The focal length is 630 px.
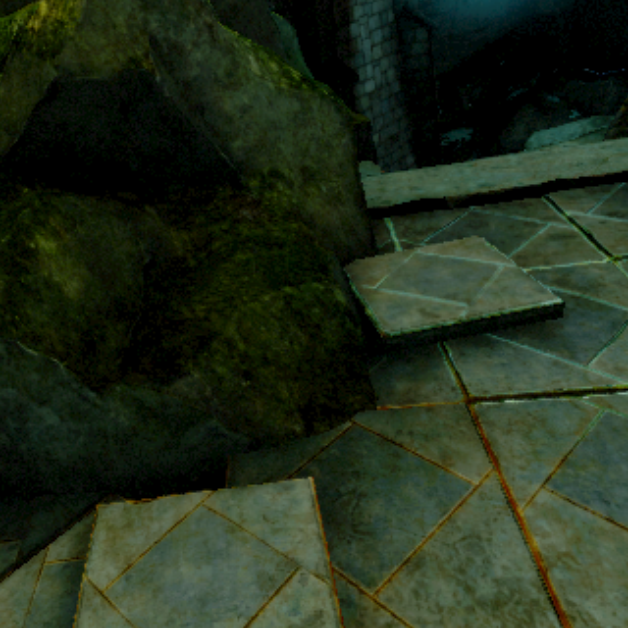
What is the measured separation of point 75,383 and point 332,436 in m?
1.29

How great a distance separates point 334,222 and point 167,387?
1.97 metres

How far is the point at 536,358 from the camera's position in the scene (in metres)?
3.63

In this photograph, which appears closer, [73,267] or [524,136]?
[73,267]

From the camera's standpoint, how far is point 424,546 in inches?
102

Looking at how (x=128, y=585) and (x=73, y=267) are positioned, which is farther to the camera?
(x=73, y=267)

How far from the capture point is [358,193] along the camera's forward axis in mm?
4753

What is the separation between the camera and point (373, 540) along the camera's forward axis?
2.62 metres

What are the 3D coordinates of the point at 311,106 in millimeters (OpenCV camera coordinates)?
(-59, -1456, 4518)

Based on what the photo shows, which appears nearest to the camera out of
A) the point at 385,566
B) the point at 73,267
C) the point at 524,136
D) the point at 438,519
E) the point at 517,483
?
the point at 385,566

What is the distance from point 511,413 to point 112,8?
10.4 feet

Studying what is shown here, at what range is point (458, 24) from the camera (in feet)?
66.8

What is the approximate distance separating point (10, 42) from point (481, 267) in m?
3.84

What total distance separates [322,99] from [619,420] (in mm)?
2784

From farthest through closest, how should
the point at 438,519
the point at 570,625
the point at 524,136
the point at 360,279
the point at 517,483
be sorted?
the point at 524,136 > the point at 360,279 > the point at 517,483 > the point at 438,519 > the point at 570,625

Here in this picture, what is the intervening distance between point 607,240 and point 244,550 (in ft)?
11.3

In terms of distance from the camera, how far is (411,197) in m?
5.59

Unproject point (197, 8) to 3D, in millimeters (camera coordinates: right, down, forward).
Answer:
(-770, -1954, 3973)

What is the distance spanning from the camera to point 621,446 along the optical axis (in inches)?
121

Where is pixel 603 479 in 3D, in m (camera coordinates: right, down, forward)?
(1.17, 0.70, 2.90)

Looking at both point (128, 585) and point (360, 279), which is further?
point (360, 279)

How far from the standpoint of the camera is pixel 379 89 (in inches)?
641

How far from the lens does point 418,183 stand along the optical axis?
19.2ft
